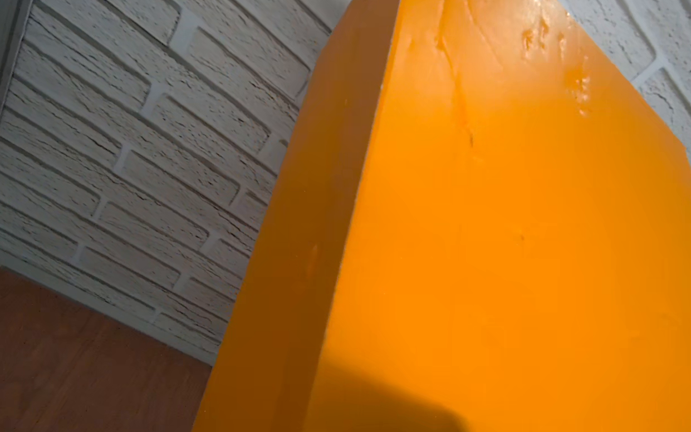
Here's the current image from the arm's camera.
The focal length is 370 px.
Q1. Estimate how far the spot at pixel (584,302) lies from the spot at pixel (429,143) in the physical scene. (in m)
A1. 0.084

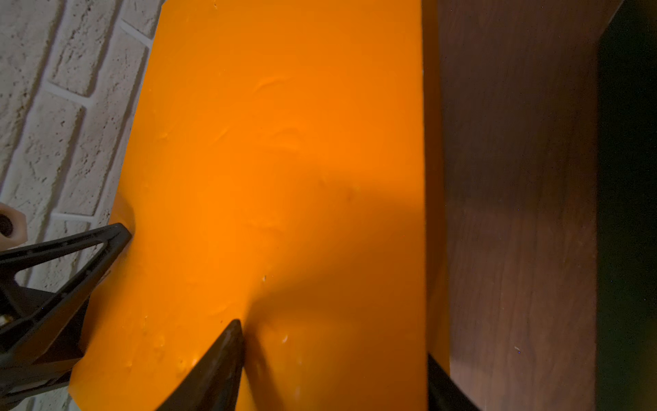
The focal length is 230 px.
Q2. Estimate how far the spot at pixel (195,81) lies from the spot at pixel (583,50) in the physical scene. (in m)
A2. 0.283

